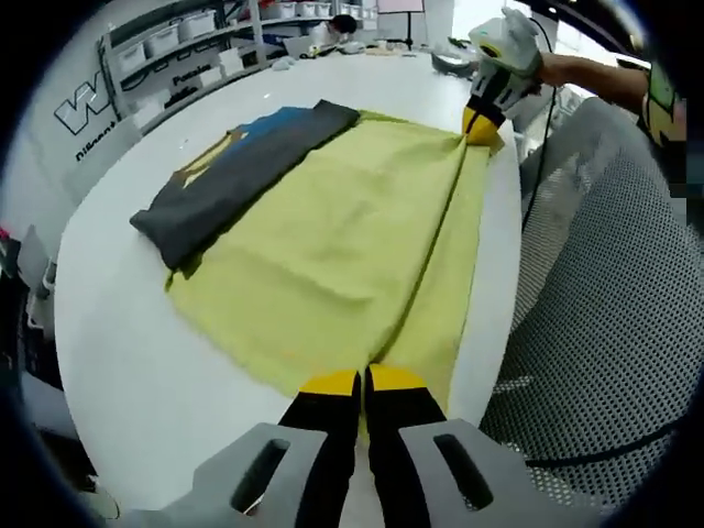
excess range of the dark grey folded garment at (241, 171) relative to the yellow-green garment at (341, 242)	6.2 cm.
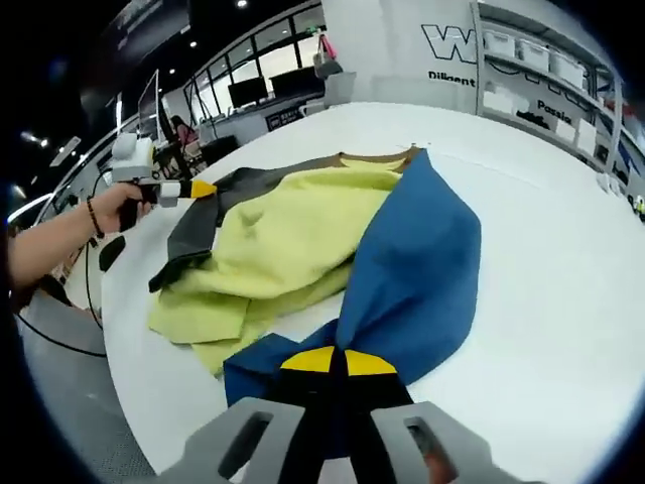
excess range of the surface at (507, 200) relative to the surface at (434, 347)	9.8 cm.
